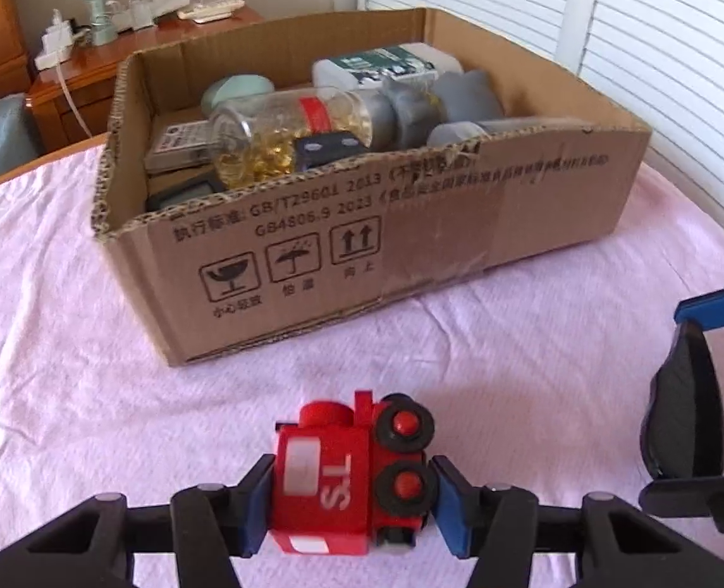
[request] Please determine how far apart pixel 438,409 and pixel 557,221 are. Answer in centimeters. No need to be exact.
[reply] around 11 centimetres
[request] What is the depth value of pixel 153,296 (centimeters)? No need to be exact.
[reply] around 15 centimetres
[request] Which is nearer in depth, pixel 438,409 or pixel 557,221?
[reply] pixel 438,409
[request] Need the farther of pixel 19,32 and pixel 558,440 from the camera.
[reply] pixel 19,32
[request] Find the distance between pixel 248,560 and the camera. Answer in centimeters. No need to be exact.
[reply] around 14 centimetres
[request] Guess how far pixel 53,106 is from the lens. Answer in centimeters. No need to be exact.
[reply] around 66 centimetres
